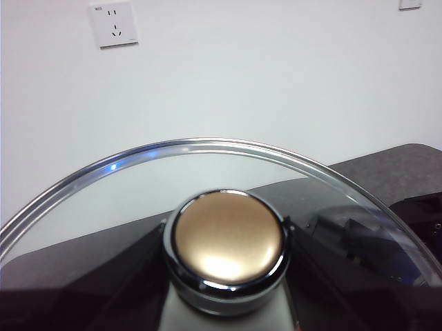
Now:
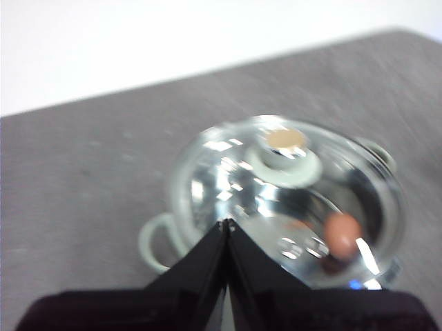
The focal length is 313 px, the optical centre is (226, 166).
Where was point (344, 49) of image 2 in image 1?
[362, 166]
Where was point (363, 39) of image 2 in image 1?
[379, 155]
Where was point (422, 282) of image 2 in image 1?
out of view
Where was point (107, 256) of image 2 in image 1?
out of view
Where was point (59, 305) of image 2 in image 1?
on the gripper
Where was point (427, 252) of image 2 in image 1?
out of view
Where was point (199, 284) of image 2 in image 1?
on the gripper
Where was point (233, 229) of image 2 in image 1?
on the gripper
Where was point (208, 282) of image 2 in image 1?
on the gripper
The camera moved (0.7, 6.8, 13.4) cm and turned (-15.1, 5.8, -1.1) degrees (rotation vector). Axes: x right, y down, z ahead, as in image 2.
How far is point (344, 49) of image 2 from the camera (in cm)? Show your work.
Match in image 1: (362, 166)
Lens distortion: small
With the camera's turn undone = (362, 166) rotated by (15.1, -5.8, 1.1) degrees = (330, 85)
Parallax in y = 85 - 49 = 36 px
Pixels from centre = 85 - 166 = -81 px
Depth = (focal length * move down - pixels from centre * move ahead) / parallax = (313 * 6.8 - (-81) * 13.4) / 36 = (2128.4 - (-1085.4)) / 36 = 3213.8 / 36 = 89.3 cm
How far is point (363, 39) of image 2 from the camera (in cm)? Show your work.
Match in image 1: (379, 155)
Lens distortion: small
With the camera's turn undone = (379, 155) rotated by (15.1, -5.8, 1.1) degrees = (348, 75)
Parallax in y = 75 - 39 = 36 px
Pixels from centre = 75 - 166 = -91 px
Depth = (focal length * move down - pixels from centre * move ahead) / parallax = (313 * 6.8 - (-91) * 13.4) / 36 = (2128.4 - (-1219.4)) / 36 = 3347.8 / 36 = 93.0 cm
